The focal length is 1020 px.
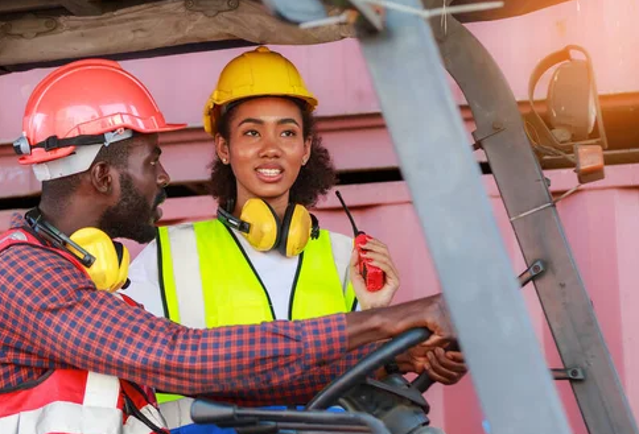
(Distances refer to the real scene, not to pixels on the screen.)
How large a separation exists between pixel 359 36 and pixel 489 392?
602 millimetres

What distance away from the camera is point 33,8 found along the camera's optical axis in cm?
308

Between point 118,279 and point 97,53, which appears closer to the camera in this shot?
point 118,279

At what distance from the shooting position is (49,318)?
2203 mm

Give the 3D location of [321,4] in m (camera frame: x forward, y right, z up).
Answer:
(1.67, 0.00, 0.35)

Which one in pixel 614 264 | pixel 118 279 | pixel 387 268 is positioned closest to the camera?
pixel 118 279

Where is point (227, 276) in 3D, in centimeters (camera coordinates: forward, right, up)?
(329, -30, -19)

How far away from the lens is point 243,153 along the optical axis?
11.4 feet

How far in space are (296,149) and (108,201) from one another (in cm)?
101

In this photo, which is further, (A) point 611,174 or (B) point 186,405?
(A) point 611,174

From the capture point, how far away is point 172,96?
191 inches

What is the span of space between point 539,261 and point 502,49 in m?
2.16

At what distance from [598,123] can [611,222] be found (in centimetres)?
195

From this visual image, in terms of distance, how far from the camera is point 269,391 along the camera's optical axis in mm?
2502

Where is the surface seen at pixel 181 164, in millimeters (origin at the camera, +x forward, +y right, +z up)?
(4882, -660, 253)

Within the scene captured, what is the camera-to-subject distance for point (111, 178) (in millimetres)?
2634

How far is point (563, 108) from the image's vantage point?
2438mm

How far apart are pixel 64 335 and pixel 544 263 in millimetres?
1254

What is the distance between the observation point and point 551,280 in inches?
106

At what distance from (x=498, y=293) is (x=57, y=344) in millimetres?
1075

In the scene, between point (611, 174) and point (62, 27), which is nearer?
point (62, 27)

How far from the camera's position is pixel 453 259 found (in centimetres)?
156

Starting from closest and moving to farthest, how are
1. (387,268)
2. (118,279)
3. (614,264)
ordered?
(118,279)
(387,268)
(614,264)
